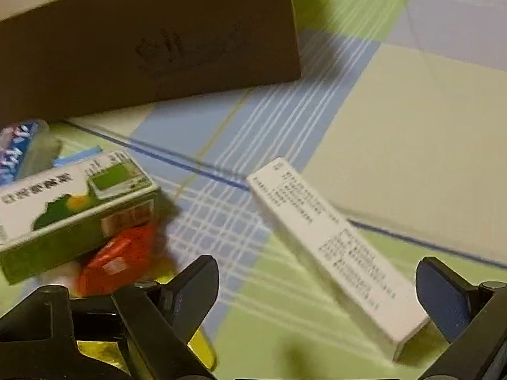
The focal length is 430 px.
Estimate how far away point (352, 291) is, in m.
0.190
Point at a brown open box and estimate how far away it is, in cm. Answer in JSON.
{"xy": [119, 42], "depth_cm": 27.9}
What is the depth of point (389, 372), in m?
0.198
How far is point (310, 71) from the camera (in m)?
0.341
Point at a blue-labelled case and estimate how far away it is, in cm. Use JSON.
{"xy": [15, 150], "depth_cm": 28.1}
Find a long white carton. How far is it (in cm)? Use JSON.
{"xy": [340, 252], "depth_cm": 20.4}
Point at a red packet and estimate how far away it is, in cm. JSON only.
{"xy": [119, 260], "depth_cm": 21.9}
